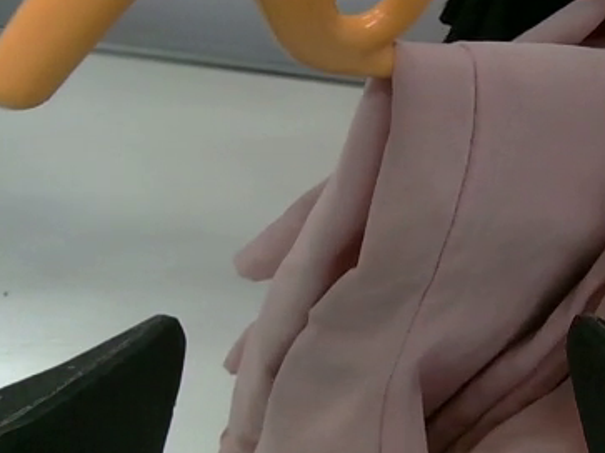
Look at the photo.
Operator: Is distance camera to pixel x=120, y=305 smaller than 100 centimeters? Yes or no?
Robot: Yes
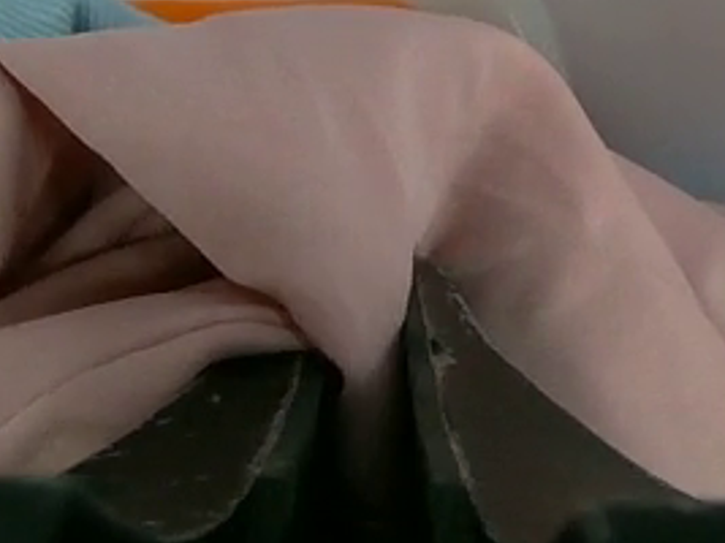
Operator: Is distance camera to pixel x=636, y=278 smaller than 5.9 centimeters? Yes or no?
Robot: No
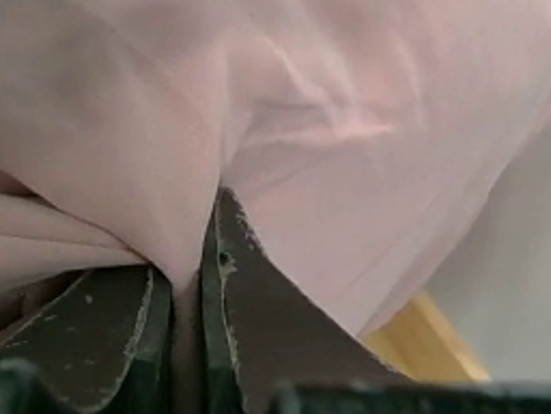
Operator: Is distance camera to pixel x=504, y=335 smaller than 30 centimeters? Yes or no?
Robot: No
